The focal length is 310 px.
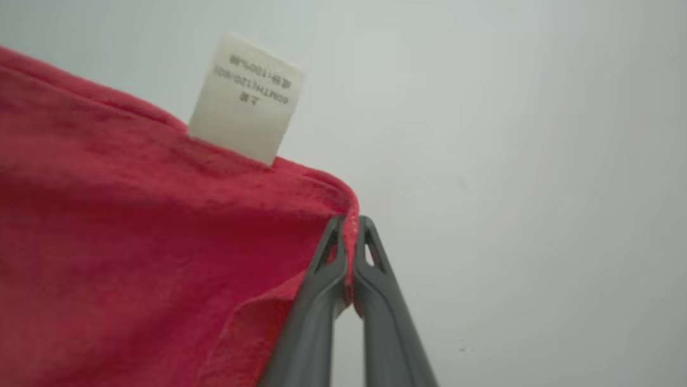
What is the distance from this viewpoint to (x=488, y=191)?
23.82 inches

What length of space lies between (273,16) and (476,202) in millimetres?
526

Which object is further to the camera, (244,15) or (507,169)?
(507,169)

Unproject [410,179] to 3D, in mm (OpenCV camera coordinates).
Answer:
(131, -28, 613)

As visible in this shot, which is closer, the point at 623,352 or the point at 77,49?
the point at 77,49

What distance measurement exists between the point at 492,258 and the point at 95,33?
80.8 centimetres

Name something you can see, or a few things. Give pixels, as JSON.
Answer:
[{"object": "white label", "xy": [247, 101]}]

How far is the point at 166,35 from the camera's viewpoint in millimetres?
513

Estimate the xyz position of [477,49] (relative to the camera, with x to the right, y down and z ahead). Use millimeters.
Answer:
(270, -291, 608)

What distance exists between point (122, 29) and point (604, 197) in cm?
93.4

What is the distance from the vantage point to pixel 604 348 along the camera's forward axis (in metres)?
0.581

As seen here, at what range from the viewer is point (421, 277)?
1.986 feet

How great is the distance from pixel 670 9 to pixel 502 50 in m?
0.321

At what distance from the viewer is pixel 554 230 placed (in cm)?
59.6

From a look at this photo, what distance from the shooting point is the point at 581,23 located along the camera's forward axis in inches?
23.53

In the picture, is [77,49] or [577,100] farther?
[577,100]

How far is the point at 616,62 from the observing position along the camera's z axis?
0.593 m

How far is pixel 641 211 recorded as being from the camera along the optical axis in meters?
0.587
